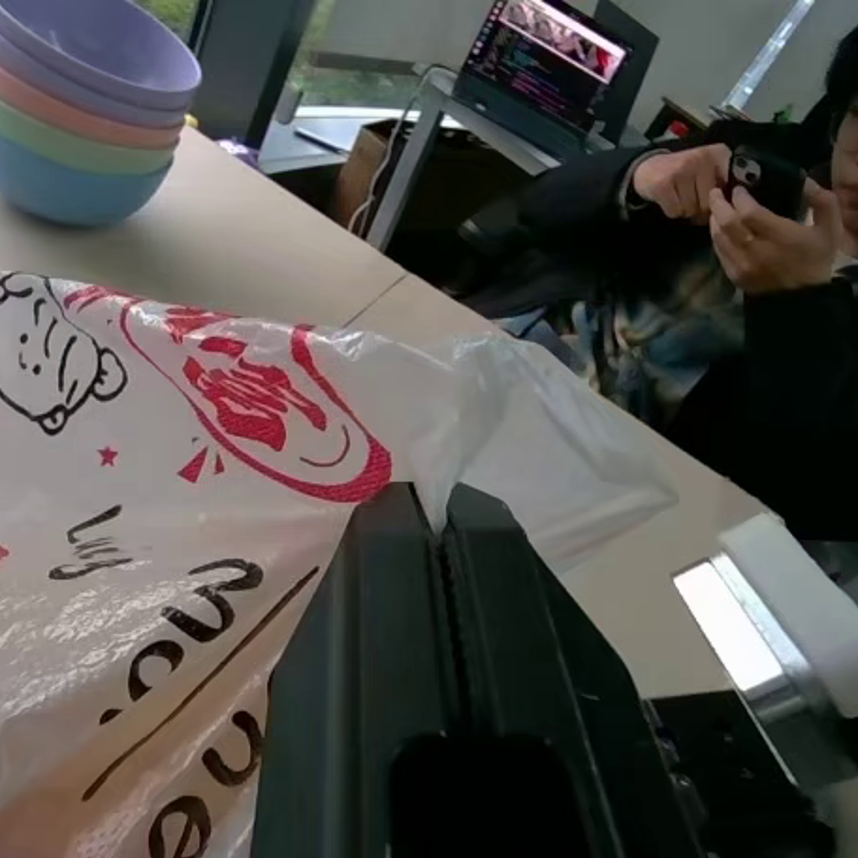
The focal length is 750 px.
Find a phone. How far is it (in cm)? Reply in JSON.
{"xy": [772, 179], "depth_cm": 60.1}
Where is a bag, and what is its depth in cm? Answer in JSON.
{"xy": [49, 512], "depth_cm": 13.5}
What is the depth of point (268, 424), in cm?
13.1
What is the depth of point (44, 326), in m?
0.153
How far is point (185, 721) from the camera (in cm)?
9.5
